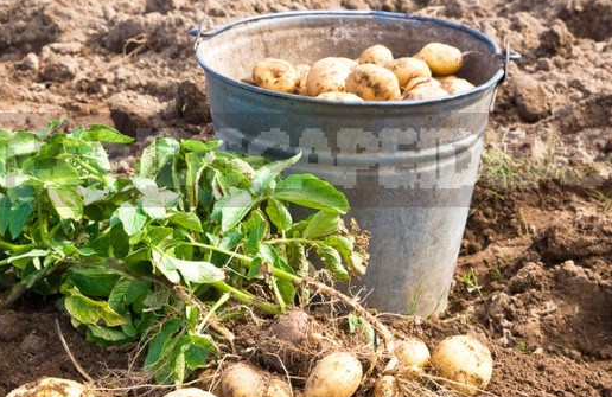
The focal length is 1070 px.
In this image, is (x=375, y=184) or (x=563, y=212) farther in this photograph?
(x=563, y=212)

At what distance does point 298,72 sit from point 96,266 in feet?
2.77

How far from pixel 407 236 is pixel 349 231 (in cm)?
25

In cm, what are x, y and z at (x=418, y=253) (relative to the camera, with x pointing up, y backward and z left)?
(-14, -281, -29)

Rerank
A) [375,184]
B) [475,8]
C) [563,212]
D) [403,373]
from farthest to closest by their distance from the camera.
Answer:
[475,8] > [563,212] > [375,184] > [403,373]

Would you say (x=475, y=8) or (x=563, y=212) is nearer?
(x=563, y=212)

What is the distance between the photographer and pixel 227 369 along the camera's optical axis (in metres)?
2.19

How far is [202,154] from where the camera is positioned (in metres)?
2.68

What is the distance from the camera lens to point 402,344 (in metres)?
2.34

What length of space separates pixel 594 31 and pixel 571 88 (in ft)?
2.03

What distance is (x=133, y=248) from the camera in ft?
7.43

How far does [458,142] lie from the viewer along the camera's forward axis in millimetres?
2660

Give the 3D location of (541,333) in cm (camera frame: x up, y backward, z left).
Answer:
(-35, -285, -61)

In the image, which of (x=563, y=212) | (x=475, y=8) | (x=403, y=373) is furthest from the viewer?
(x=475, y=8)

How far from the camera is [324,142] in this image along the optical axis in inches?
99.9

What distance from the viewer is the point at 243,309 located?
2344mm

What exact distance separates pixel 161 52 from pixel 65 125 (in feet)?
2.03

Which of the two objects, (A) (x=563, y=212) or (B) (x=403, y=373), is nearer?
(B) (x=403, y=373)

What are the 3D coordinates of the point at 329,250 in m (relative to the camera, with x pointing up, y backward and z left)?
(-0.11, -2.37, -0.05)

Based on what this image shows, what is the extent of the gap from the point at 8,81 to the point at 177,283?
7.46ft

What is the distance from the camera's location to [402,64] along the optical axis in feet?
9.22

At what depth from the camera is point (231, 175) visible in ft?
7.87

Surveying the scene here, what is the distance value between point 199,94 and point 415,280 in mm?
1190
